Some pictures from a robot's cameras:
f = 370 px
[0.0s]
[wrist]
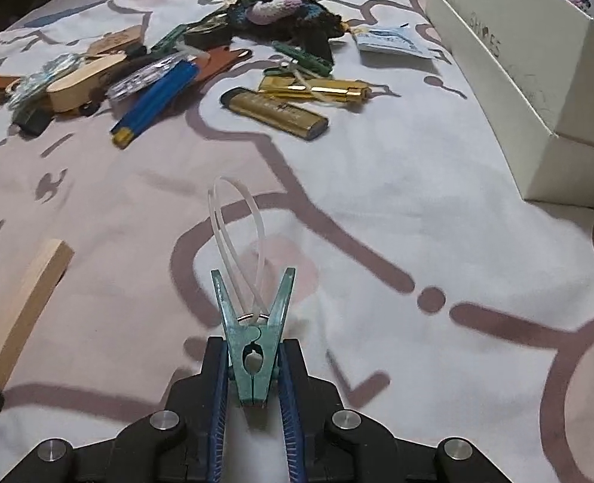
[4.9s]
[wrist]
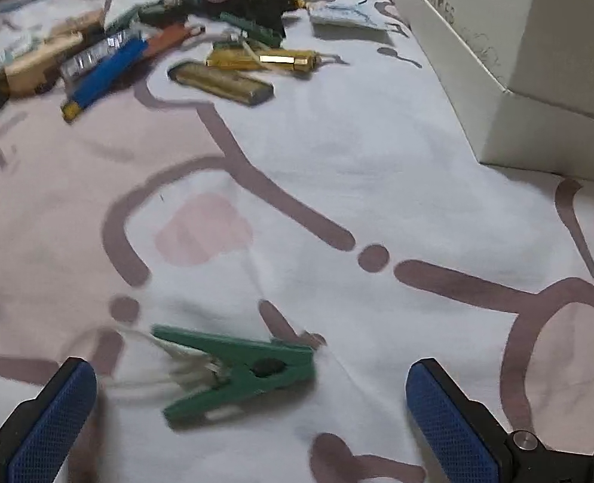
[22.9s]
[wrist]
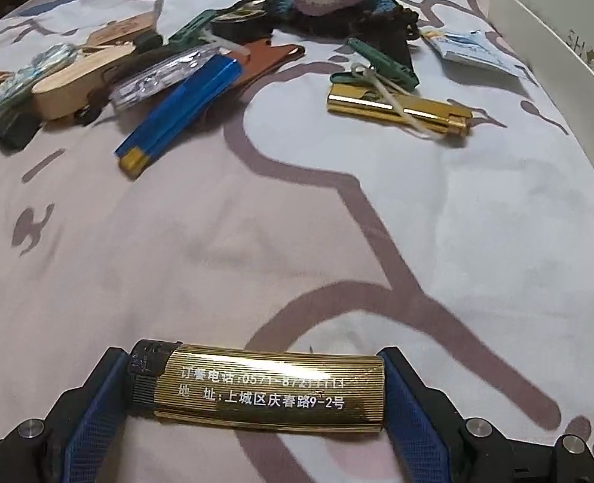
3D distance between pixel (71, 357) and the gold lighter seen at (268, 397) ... 7.6 cm
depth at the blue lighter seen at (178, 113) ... 17.8 cm
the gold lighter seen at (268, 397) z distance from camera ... 9.5 cm
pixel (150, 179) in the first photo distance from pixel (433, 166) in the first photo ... 17.0 cm
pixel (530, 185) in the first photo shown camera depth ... 18.6 cm
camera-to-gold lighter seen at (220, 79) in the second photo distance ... 22.1 cm
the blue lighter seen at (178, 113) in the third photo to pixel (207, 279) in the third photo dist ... 9.8 cm
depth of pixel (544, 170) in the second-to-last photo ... 18.8 cm
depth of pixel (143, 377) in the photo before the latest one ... 11.6 cm
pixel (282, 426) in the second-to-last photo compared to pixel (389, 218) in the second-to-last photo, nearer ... pixel (282, 426) in the second-to-last photo
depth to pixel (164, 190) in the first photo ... 20.5 cm
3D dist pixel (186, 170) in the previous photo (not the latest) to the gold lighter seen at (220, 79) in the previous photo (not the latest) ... 8.0 cm
